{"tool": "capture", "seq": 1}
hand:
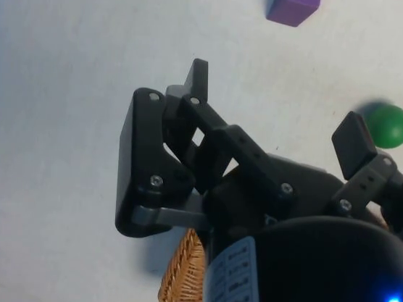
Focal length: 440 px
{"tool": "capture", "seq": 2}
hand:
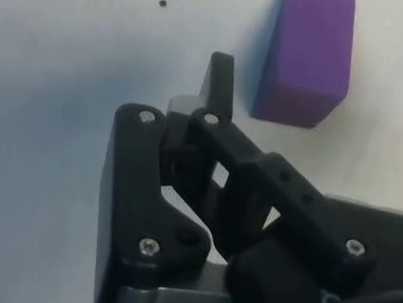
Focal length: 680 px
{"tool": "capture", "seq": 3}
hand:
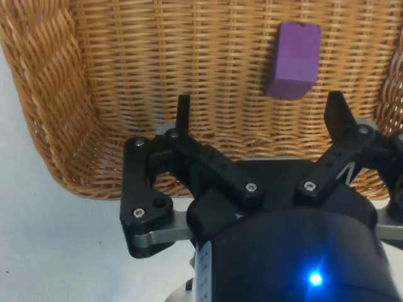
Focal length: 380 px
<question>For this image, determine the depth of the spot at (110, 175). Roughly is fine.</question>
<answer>Approx. 322 millimetres.</answer>
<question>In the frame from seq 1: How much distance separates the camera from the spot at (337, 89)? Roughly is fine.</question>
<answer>Approx. 433 millimetres.</answer>
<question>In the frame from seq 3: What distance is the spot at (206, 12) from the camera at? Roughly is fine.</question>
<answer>Approx. 275 millimetres.</answer>
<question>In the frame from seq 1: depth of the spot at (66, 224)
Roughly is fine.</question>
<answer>Approx. 528 millimetres.</answer>
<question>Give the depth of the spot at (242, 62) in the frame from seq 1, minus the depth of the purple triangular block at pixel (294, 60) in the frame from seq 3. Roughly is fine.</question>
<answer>125 millimetres.</answer>
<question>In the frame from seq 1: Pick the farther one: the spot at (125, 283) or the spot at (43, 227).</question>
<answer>The spot at (125, 283).</answer>
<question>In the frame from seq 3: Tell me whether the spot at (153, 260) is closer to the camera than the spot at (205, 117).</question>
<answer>No.</answer>
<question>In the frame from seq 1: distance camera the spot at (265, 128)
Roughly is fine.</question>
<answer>Approx. 458 millimetres.</answer>
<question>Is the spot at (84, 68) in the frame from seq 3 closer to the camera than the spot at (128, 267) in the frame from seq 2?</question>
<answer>No.</answer>
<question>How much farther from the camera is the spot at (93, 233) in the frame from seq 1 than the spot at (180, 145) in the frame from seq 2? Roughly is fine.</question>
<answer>358 millimetres.</answer>
